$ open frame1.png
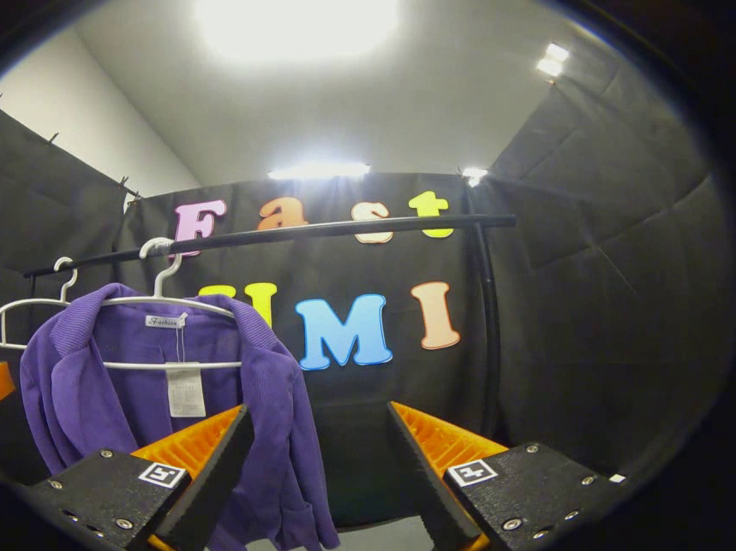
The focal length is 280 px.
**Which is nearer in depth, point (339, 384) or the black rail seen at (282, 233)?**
black rail seen at (282, 233)

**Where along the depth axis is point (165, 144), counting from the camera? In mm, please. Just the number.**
1991

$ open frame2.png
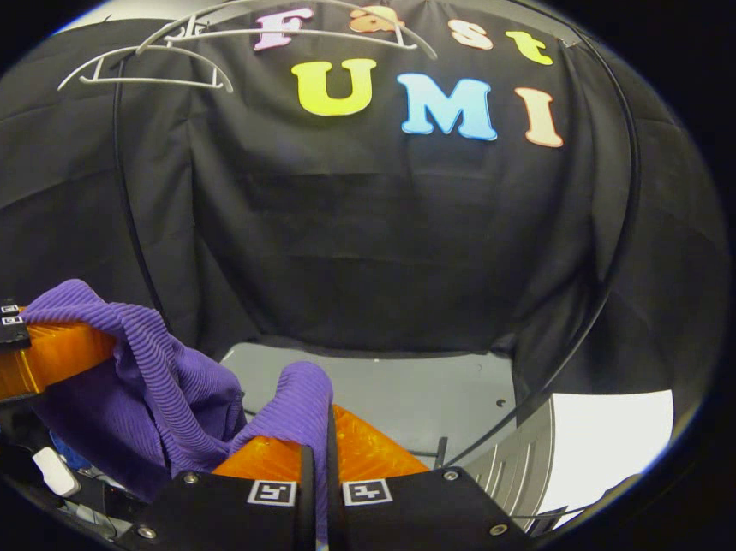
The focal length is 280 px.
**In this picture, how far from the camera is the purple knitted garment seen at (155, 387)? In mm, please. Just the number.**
95

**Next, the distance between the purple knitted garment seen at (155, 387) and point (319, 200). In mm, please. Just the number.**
931

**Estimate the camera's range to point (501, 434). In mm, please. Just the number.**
841

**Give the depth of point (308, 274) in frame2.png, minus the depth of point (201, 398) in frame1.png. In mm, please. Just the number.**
778

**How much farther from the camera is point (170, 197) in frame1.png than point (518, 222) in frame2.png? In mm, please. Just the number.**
181

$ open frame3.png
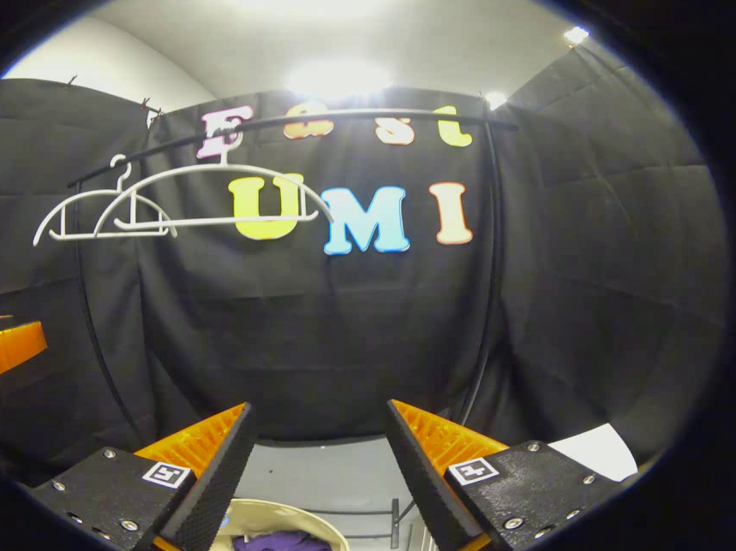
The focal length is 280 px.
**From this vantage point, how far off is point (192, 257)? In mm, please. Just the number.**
991

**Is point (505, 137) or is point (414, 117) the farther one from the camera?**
point (505, 137)

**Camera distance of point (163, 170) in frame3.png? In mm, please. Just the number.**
979

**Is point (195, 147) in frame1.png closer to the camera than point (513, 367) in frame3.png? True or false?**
False.

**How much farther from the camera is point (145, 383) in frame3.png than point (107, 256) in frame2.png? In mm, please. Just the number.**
224

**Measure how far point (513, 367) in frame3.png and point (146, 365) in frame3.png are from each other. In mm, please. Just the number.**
1609

